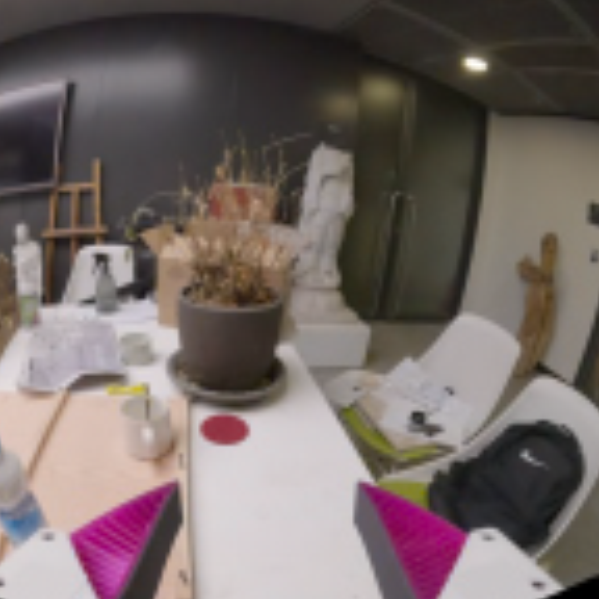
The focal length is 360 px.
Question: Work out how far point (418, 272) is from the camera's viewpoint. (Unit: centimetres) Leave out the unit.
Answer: 370.5

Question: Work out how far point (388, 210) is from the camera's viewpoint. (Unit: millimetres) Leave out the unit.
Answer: 3376

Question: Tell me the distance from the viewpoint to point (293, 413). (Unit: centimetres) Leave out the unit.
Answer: 72.4

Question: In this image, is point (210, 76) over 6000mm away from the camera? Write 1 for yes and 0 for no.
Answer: 0

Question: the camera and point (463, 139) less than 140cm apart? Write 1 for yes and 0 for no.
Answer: 0

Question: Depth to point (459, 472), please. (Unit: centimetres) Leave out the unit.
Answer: 86.4

